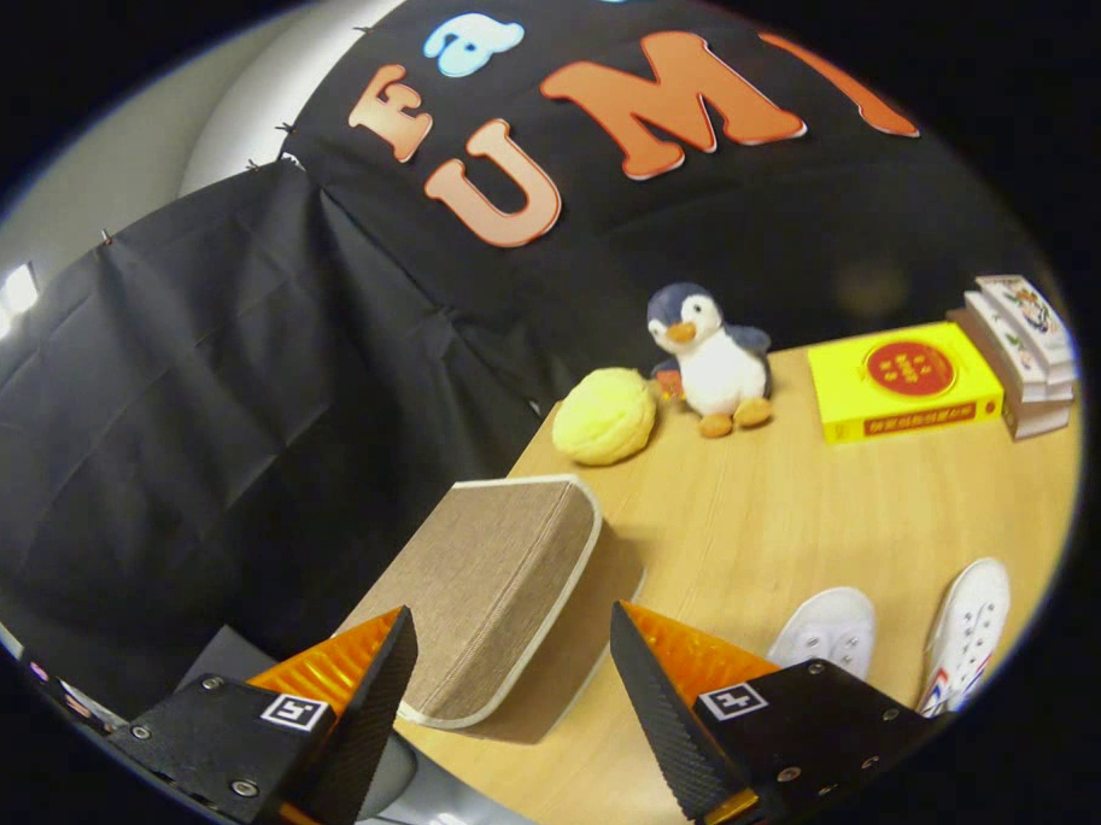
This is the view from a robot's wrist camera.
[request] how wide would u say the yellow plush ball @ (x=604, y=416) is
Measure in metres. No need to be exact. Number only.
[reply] 0.16
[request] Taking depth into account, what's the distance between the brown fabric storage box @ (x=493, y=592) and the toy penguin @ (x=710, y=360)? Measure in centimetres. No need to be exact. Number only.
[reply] 43
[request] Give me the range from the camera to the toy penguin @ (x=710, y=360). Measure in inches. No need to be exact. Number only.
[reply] 18
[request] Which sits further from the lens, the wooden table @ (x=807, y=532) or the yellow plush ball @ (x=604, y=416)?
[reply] yellow plush ball
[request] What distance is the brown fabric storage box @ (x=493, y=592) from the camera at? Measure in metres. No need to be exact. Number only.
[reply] 0.28
